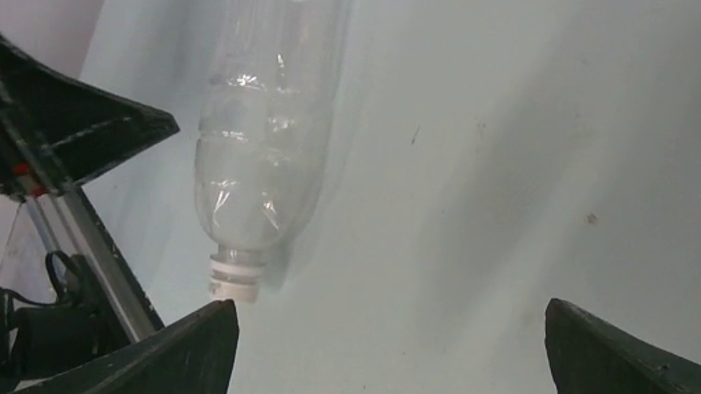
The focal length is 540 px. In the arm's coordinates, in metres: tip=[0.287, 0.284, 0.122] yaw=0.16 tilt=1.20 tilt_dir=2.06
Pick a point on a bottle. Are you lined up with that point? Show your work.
Bottle: at (292, 36)
Going straight down, the gripper lands at: (547, 326)
Gap right in the image ~ -0.161 m
Gap up in the image ~ 0.199 m
Image right, in the arm's axes = (cos(yaw), sin(yaw)) = (cos(0.16), sin(0.16)) = (0.987, 0.159)
Image up, in the arm's axes = (-sin(yaw), cos(yaw)) = (-0.159, 0.987)
Move = gap right * image right + gap up * image up = -0.161 * (0.987, 0.159) + 0.199 * (-0.159, 0.987) = (-0.191, 0.171) m
Goal = tip + move = (0.287, 0.284) + (-0.191, 0.171) = (0.096, 0.455) m
Length of the move = sqrt((-0.191)**2 + 0.171**2) = 0.256 m
Lined up (within 0.02 m)? 0.256 >= 0.02, so no
